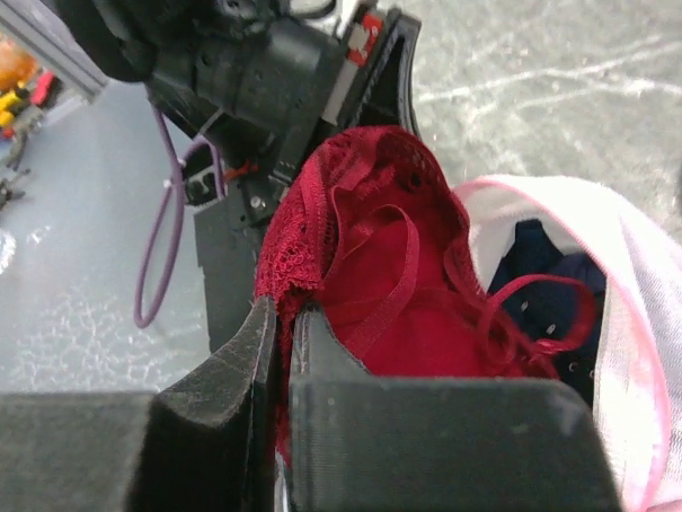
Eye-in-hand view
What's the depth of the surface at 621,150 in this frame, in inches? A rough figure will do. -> about 14 in
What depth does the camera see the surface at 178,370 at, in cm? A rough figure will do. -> about 42 cm
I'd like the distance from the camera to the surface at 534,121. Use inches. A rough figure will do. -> about 15 in
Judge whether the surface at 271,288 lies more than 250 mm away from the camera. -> no
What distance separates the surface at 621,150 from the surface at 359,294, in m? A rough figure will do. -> about 0.29 m
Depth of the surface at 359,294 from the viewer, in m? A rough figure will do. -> about 0.15 m
